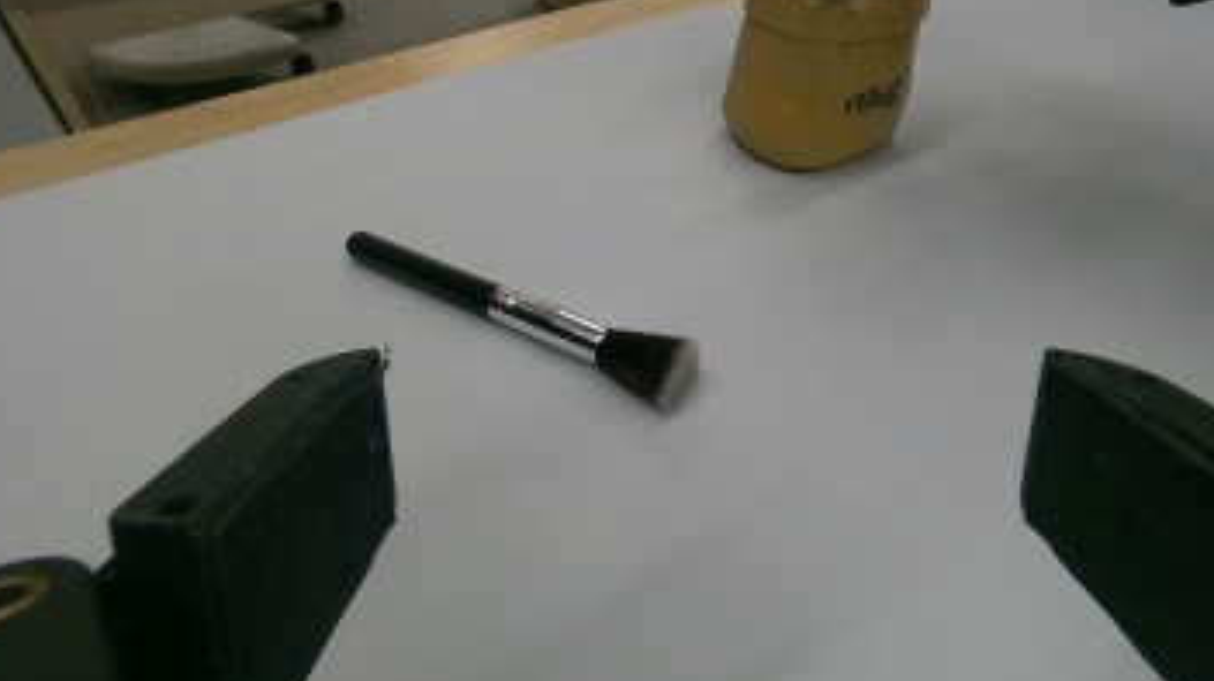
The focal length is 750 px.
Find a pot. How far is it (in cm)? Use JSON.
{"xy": [821, 57], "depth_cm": 30.5}
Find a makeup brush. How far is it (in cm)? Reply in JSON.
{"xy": [527, 316], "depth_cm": 25.9}
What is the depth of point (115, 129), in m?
0.418
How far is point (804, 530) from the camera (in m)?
0.209
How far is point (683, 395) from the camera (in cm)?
24.5
